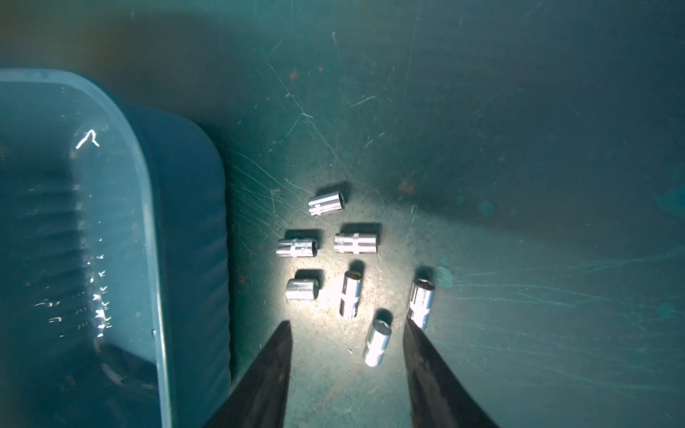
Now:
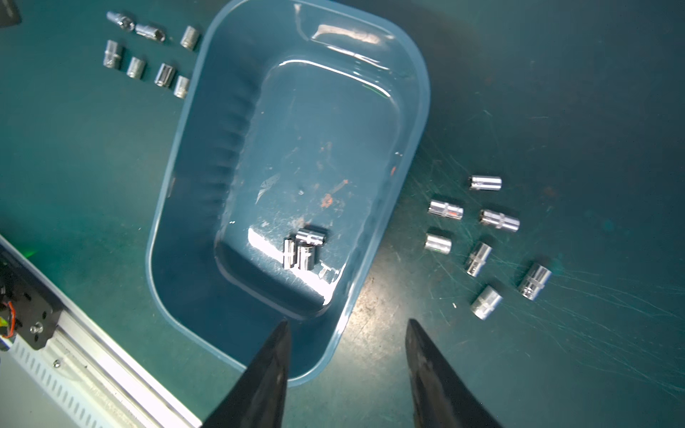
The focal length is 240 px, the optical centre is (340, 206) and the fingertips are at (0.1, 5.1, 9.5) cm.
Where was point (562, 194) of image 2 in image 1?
[421, 186]
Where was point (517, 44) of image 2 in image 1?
[310, 18]
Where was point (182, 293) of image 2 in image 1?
out of view
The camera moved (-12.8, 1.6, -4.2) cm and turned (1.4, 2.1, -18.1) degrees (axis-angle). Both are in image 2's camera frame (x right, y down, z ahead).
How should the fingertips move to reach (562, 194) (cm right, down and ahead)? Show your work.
Same point in image 1: (421, 186)
Lens distortion: small
Without the rotation = (421, 186) rotated by (-1.4, -2.1, 18.1) degrees = (413, 216)
Parallax in x = 413 − 562 = -149 px
Pixels from centre = 413 − 340 = 73 px
Depth = (focal length × move right − pixels from centre × move ahead) ÷ parallax = (240 × (-12.8) − 73 × (-4.2)) ÷ (-149) = (-3072 − (-306.6)) ÷ (-149) = -2765.4 ÷ (-149) = 18.6 cm
Right of the camera = (x − centre x) × depth ÷ focal length = (562 − 340) × 18.6 ÷ 240 = 17.2 cm
Down from the camera = (y − centre y) × depth ÷ focal length = (194 − 206) × 18.6 ÷ 240 = -0.9 cm
From the fingertips = (right, down, depth) − fingertips = (17.2, -0.9, 18.6) − (0.1, 5.1, 9.5) = (17.1, -6.0, 9.1) cm
Is that point where the fingertips would close? no
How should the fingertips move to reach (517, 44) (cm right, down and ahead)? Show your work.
Same point in image 1: (310, 18)
Lens distortion: small
Without the rotation = (310, 18) rotated by (-1.4, -2.1, 18.1) degrees = (360, 26)
Parallax in x = 360 − 517 = -157 px
Pixels from centre = 360 − 340 = 20 px
Depth = (focal length × move right − pixels from centre × move ahead) ÷ parallax = (240 × (-12.8) − 20 × (-4.2)) ÷ (-157) = (-3072 − (-84)) ÷ (-157) = -2988 ÷ (-157) = 19.0 cm
Right of the camera ≈ 14.0 cm
Down from the camera ≈ -12.0 cm
From the fingertips = (right, down, depth) − fingertips = (14.0, -12.0, 19.0) − (0.1, 5.1, 9.5) = (13.9, -17.1, 9.5) cm
Is that point where the fingertips would close? no
